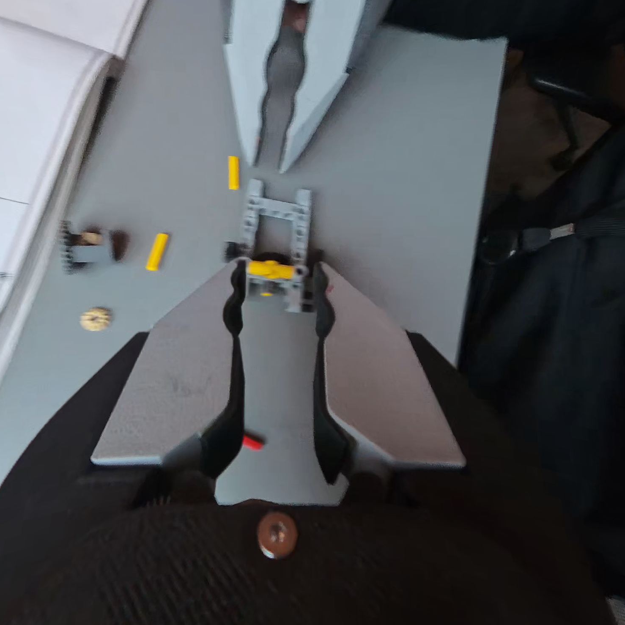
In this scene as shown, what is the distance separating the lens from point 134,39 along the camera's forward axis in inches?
8.61

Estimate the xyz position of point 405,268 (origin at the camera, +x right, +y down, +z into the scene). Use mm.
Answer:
(61, -31, 238)

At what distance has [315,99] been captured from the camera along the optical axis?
187 millimetres

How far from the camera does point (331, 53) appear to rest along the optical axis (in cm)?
17.7

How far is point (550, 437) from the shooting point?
275 mm

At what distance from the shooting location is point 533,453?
28.6cm

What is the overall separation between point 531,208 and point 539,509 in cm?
35.3

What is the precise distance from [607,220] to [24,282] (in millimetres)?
375

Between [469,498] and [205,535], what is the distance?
0.144ft

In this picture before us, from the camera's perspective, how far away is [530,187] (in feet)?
4.034

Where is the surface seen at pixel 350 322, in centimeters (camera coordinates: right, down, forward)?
(1.0, 0.2, 10.0)

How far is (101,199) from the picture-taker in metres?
0.192

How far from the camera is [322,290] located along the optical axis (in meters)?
0.117

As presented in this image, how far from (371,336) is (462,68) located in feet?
1.018

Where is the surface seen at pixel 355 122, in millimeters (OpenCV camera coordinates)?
(30, -144, 252)

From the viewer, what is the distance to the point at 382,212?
0.242 m

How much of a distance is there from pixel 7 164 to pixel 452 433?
24.8 cm
